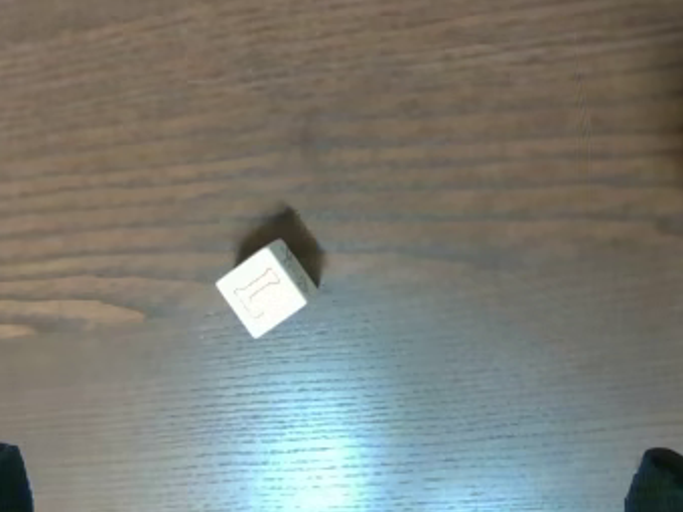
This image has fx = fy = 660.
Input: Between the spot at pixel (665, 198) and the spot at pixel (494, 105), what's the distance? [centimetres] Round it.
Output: 8 centimeters
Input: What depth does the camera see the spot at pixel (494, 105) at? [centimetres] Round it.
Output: 29 centimeters
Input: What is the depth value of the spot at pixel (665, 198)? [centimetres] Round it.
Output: 29 centimeters
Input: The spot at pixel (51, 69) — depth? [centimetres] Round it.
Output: 31 centimeters
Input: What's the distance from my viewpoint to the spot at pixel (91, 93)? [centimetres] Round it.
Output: 31 centimeters
